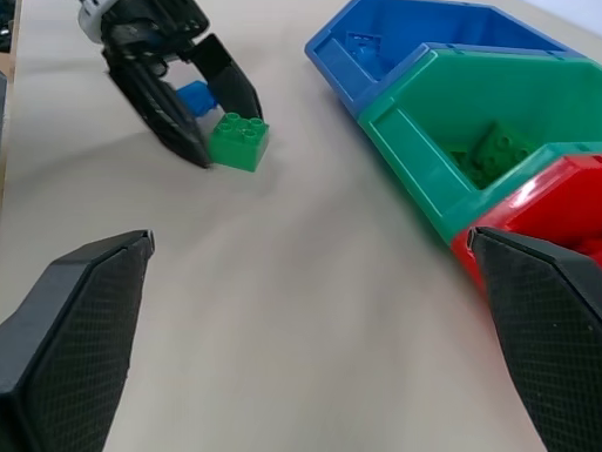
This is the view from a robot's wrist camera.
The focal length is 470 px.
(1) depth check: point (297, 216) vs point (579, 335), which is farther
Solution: Point (297, 216)
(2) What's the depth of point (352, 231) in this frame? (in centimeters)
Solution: 26.2 centimetres
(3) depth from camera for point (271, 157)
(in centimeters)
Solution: 30.3 centimetres
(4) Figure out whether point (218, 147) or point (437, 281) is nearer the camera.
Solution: Point (437, 281)
